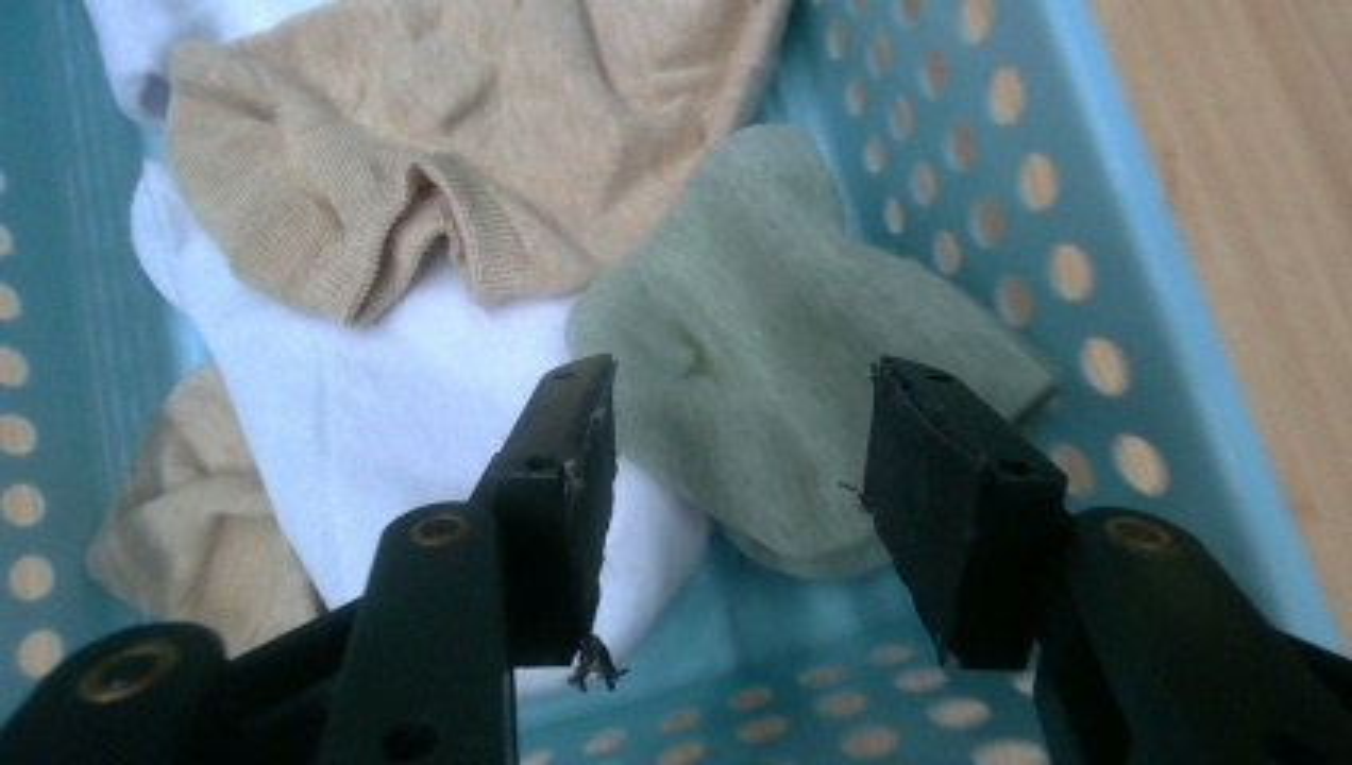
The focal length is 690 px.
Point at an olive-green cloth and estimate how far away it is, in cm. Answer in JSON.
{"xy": [747, 313], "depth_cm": 13.7}
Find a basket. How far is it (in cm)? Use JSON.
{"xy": [955, 103], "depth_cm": 12.2}
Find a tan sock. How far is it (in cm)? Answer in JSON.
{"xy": [499, 125], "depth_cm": 15.8}
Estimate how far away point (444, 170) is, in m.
0.144
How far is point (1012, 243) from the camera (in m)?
0.116
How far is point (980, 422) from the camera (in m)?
0.079
